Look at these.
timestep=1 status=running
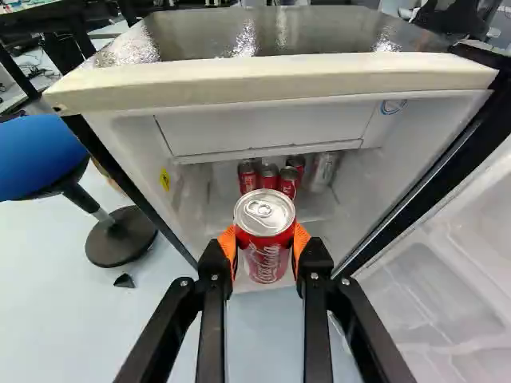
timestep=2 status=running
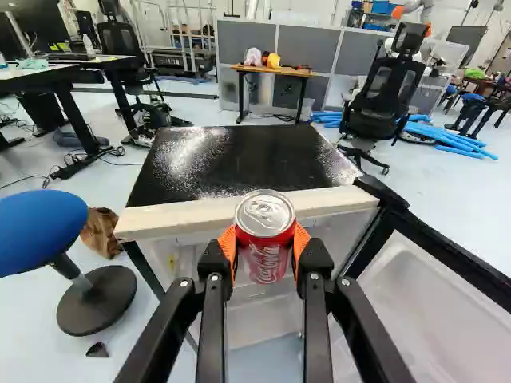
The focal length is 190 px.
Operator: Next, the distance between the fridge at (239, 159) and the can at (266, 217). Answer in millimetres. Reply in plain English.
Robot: Best guess: 293 mm.
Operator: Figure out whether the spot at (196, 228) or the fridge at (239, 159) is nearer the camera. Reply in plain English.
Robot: The spot at (196, 228) is closest.
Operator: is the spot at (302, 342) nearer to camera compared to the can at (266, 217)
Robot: No.
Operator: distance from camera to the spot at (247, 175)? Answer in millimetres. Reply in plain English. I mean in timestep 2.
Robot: About 382 mm.
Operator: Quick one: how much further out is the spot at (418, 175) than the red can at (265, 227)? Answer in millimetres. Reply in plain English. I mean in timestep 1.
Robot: About 142 mm further away.
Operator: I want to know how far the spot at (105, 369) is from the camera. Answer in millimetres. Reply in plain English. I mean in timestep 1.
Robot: 606 mm, roughly.
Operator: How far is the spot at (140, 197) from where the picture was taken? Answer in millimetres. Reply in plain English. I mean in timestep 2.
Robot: It's roughly 315 mm from the lens.
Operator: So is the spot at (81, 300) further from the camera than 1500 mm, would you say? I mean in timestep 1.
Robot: No.
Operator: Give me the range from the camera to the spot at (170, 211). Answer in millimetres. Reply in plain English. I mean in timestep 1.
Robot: 316 mm.
